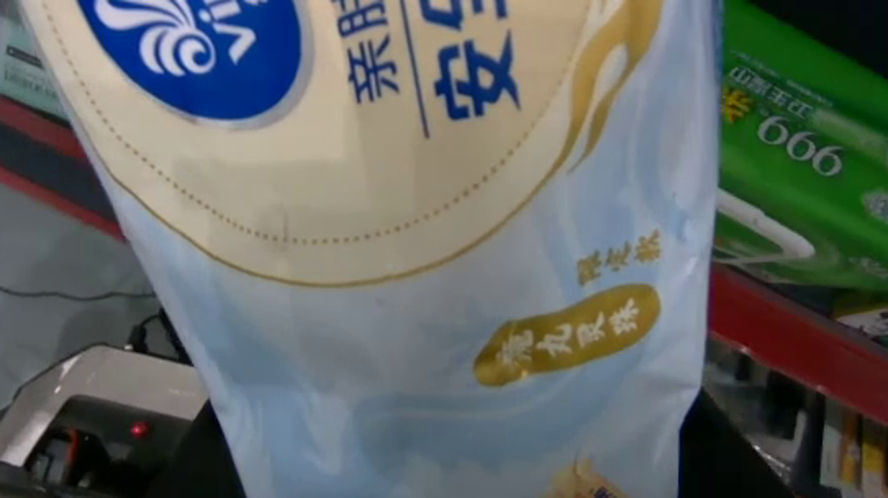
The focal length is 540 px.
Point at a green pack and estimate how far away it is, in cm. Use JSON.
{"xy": [821, 195], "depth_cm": 20.3}
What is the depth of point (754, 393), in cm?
67.2
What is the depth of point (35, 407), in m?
0.90
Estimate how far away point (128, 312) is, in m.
1.15
